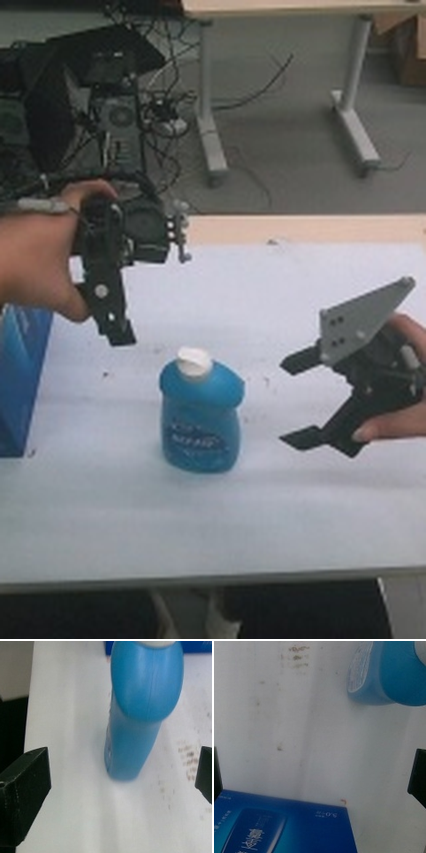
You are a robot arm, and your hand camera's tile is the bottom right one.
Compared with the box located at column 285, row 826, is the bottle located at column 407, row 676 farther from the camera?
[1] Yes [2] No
2
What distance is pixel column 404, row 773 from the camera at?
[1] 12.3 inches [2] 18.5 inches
1
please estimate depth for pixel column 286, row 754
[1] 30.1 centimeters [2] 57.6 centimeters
1
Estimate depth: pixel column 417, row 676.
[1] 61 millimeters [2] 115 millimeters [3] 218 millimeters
2
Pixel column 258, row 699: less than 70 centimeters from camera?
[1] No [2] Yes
2
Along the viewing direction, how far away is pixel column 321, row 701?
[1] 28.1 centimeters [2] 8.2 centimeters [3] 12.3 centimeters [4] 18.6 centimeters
1
